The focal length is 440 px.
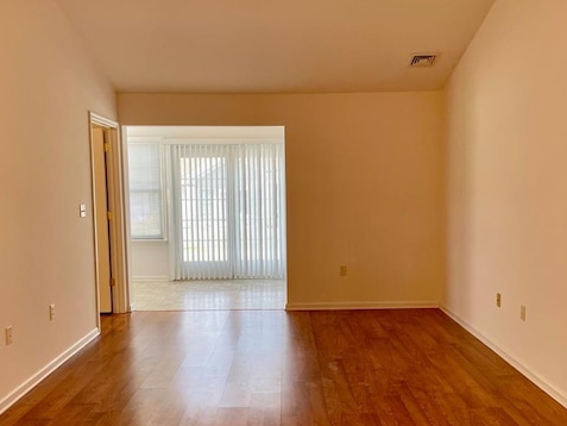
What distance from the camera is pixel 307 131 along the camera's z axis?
467cm

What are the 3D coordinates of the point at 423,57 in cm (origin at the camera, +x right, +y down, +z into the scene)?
(130, -142, 405)

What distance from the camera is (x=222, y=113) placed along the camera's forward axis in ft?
15.4

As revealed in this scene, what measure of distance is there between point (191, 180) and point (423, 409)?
16.9 feet

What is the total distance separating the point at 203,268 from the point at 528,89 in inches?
202

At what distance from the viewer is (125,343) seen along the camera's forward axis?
3.73 meters

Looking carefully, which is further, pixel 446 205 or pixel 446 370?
pixel 446 205

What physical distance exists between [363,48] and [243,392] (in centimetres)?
303

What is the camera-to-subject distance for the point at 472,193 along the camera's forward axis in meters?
3.80

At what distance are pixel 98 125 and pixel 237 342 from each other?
2488 mm

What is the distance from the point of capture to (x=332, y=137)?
4.67m

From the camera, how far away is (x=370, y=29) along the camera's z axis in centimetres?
372

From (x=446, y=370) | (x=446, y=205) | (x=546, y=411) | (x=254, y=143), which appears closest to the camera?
(x=546, y=411)

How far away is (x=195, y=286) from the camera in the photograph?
6.27m

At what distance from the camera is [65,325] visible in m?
3.42

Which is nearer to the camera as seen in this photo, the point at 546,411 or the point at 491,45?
the point at 546,411

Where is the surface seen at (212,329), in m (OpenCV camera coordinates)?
(-0.67, 1.09, 4.07)

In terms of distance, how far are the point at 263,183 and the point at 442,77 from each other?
313cm

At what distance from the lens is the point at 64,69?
11.6 ft

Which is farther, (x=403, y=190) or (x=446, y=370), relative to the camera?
(x=403, y=190)

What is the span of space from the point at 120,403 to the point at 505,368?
8.37ft

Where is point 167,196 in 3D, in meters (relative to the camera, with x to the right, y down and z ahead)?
(-1.76, -0.23, 6.72)

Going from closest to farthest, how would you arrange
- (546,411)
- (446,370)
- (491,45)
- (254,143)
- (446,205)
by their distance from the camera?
(546,411), (446,370), (491,45), (446,205), (254,143)
